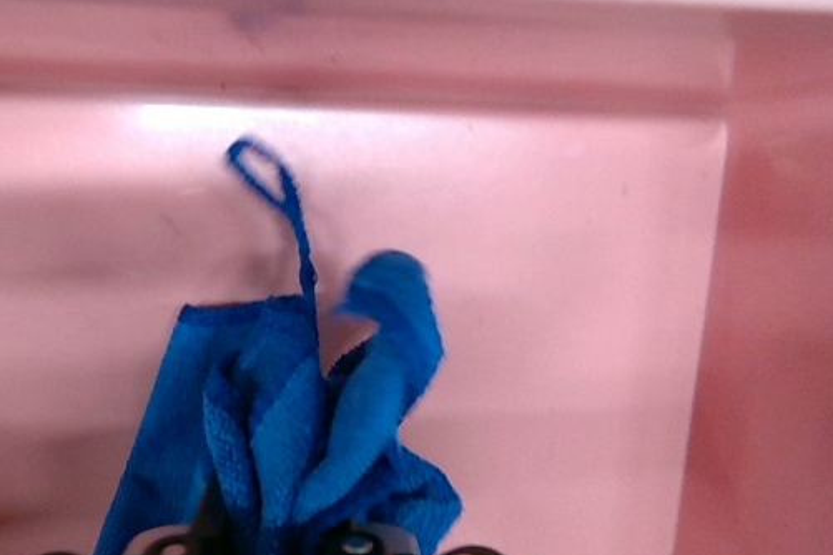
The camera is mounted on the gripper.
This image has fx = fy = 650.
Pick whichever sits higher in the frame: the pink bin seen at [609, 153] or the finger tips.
the pink bin seen at [609, 153]
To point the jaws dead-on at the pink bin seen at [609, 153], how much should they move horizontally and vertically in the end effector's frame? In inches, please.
right by 3.8in, then up by 3.5in
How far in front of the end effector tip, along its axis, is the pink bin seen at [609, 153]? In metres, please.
0.035m
